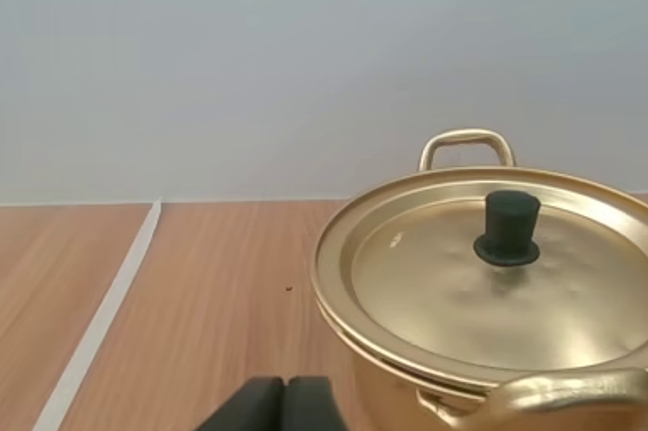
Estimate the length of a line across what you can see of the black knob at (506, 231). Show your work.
Physical size ≈ 3.2 cm
Endpoints: (506, 266), (508, 190)
Apparent size = sqrt((508 - 506)^2 + (266 - 190)^2) = 76 px
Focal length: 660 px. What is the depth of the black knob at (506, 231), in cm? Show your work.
Distance = focal length * physical size / apparent size = 660 * 3.2 / 76 = 27.8 cm
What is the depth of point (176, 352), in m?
0.352
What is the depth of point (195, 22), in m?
0.430
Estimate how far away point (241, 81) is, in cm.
45.2
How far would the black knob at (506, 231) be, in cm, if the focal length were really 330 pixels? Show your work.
Distance = focal length * physical size / apparent size = 330 * 3.2 / 76 = 13.9 cm
